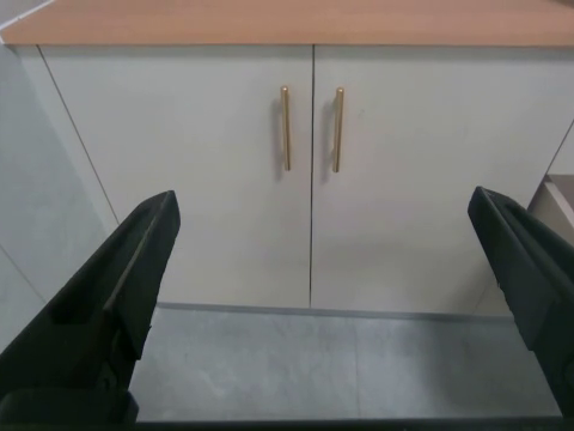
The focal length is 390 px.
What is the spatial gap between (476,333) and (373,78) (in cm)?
85.9

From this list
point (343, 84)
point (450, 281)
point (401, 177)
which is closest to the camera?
point (343, 84)

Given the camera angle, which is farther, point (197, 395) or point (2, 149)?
point (197, 395)

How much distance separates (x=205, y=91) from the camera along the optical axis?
2.027 ft

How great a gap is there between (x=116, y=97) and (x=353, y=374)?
863 mm

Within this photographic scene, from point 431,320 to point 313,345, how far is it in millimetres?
356

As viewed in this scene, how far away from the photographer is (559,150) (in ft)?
2.102

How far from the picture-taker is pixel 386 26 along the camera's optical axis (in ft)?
1.824

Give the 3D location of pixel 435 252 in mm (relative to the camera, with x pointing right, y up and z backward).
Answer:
(330, -81, -850)

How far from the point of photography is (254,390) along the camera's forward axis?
101.2 cm

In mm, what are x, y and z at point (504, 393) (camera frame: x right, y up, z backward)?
(560, -458, -967)

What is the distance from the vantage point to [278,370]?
105.0cm

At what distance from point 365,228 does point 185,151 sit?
1.280ft

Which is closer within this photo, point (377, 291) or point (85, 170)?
point (85, 170)

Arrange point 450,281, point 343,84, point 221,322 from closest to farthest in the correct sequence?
point 343,84, point 450,281, point 221,322

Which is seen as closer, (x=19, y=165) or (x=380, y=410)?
(x=19, y=165)

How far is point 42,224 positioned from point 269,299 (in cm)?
56.0

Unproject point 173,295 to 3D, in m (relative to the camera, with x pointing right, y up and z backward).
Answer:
(-0.304, -0.215, -1.051)

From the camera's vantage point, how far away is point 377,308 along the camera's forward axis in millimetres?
1024

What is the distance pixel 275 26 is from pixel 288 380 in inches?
33.55

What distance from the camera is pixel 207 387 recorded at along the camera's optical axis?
1.022 m

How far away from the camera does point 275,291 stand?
3.301ft

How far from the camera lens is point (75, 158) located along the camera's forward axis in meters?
0.743
